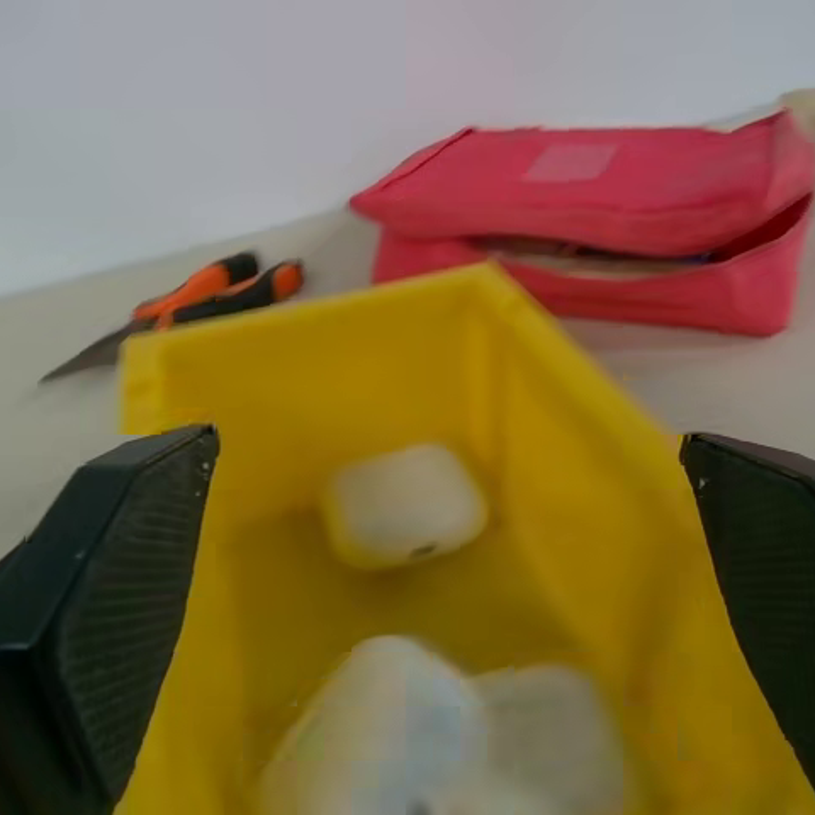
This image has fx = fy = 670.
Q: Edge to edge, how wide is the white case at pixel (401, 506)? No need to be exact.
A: My estimate is 5 centimetres.
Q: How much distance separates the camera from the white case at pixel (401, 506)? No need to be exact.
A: That's 22 centimetres.
